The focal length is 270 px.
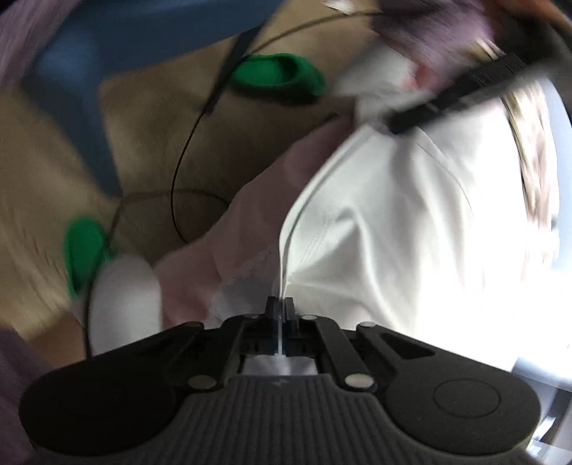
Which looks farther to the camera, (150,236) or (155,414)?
(150,236)

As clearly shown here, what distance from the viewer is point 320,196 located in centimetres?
16.1

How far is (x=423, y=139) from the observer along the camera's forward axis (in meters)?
0.178

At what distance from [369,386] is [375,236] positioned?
0.421 feet

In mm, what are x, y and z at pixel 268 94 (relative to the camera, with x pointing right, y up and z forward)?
(-37, 365, 598)

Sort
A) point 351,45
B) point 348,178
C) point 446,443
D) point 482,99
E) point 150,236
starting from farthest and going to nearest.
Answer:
point 351,45 > point 150,236 > point 348,178 > point 482,99 > point 446,443

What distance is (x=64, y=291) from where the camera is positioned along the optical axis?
0.408 meters

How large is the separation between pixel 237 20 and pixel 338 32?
0.788m

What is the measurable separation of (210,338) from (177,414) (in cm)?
3.9

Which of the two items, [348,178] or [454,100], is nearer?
[454,100]

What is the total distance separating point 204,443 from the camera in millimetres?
37

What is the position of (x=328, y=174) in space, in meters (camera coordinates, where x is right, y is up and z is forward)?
(0.028, 0.041, 0.163)

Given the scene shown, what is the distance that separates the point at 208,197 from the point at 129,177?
0.176m

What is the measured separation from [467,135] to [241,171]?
1.548 ft

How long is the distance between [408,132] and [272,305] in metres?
0.147

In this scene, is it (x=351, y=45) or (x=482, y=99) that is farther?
(x=351, y=45)

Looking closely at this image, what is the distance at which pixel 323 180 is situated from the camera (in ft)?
0.530

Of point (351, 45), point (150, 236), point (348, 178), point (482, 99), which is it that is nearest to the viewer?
point (482, 99)

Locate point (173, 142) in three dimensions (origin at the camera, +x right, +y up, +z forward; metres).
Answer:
(-0.235, 0.210, 0.511)

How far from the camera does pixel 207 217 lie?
55.3 cm

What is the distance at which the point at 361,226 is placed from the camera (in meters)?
0.169

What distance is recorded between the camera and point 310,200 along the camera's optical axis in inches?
6.25

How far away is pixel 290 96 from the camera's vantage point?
24.38 inches
